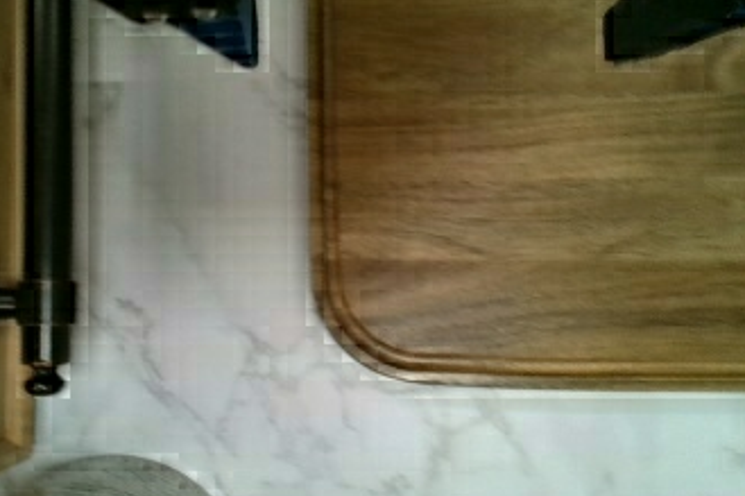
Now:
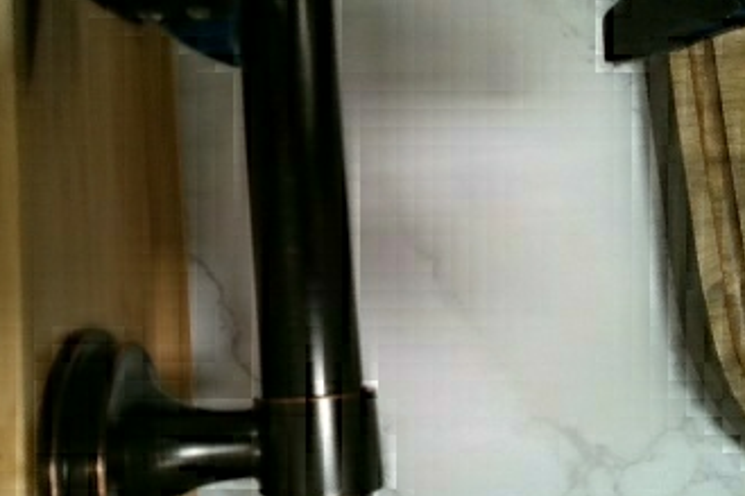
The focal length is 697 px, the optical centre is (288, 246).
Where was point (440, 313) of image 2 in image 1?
[185, 263]
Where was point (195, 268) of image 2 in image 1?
hidden
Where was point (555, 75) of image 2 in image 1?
[263, 128]
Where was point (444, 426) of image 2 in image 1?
[181, 327]
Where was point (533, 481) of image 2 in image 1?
[226, 360]
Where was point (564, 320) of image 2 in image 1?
[253, 271]
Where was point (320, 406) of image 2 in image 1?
[43, 284]
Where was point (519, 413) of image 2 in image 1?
[223, 322]
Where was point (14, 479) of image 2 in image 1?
out of view
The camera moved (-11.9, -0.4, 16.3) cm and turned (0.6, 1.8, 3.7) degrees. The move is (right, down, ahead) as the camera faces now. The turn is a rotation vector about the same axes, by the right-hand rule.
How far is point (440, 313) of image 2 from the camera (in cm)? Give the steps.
Match in image 1: (185, 263)
Lens distortion: small
Corrected for the turn = (185, 263) rotated by (-0.6, -1.8, -3.7) degrees = (164, 278)
Parallax in x = 164 - 440 = -276 px
Pixels from centre = 164 - 288 = -124 px
Depth = (focal length * move right - pixels from centre * move ahead) / parallax = (697 * (-11.9) - (-124) * 16.3) / (-276) = (-8294.3 - (-2021.2)) / (-276) = -6273.1 / (-276) = 22.7 cm
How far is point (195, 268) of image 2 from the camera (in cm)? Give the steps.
Match in image 1: hidden, so can't triangulate
Depth by eye: about 22.9 cm
